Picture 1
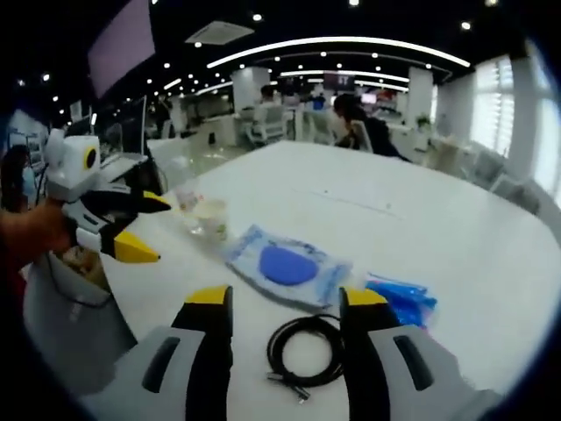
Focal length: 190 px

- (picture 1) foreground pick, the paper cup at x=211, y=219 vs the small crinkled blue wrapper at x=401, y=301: the small crinkled blue wrapper
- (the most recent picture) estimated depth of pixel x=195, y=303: 8 centimetres
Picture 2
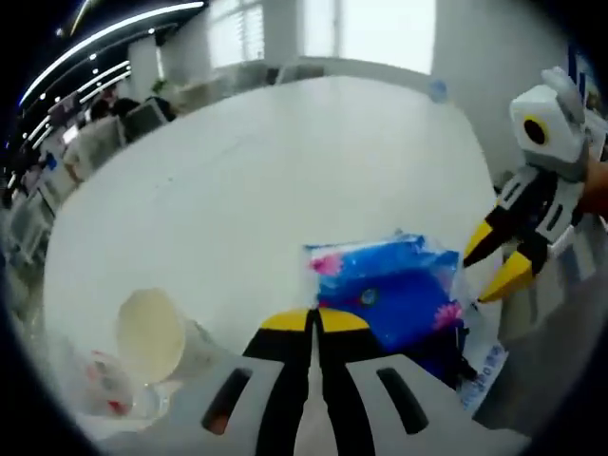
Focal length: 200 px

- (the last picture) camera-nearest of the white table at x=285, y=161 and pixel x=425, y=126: the white table at x=285, y=161
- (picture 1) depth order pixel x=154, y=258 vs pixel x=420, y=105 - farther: pixel x=420, y=105
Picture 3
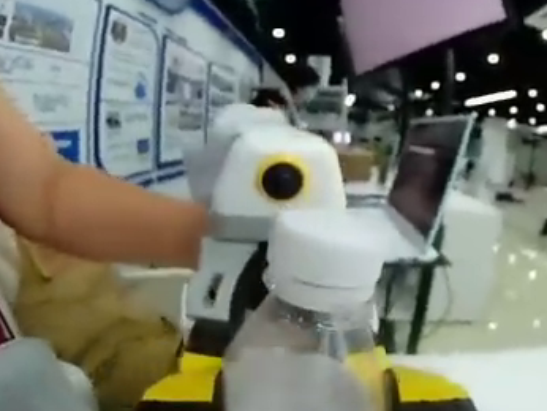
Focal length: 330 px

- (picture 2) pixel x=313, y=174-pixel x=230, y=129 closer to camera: pixel x=313, y=174
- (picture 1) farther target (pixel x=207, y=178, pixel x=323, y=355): pixel x=207, y=178
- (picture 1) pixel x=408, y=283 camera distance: 26 centimetres
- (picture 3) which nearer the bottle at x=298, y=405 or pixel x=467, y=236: the bottle at x=298, y=405
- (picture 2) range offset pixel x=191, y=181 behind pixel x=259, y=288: 13 centimetres
